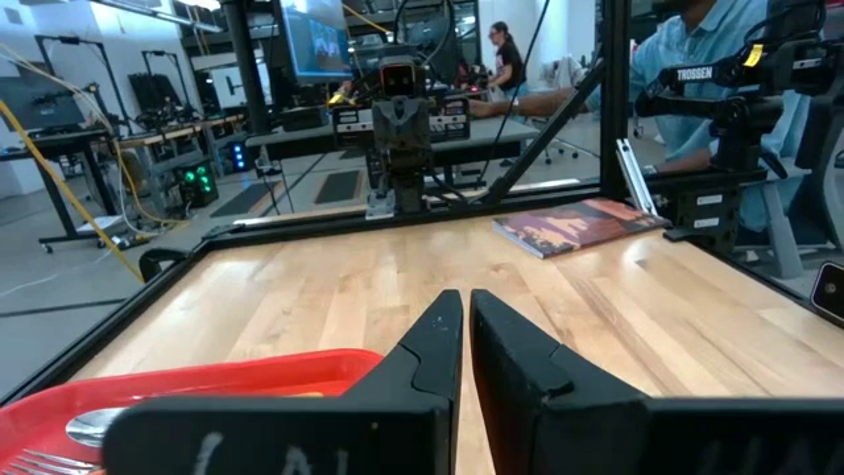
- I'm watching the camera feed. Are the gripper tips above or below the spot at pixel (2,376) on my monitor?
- Above
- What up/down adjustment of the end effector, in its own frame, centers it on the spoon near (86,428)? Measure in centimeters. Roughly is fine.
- Down: 20 centimeters
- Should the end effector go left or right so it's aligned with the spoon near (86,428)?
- Left
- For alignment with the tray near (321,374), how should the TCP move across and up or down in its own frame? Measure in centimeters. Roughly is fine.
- Left: 11 centimeters, then down: 19 centimeters
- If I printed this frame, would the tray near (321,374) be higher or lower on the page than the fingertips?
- Lower
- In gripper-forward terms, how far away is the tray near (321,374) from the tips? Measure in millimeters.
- Roughly 225 millimeters
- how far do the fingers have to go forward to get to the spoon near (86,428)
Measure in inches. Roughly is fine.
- Roughly 6 inches
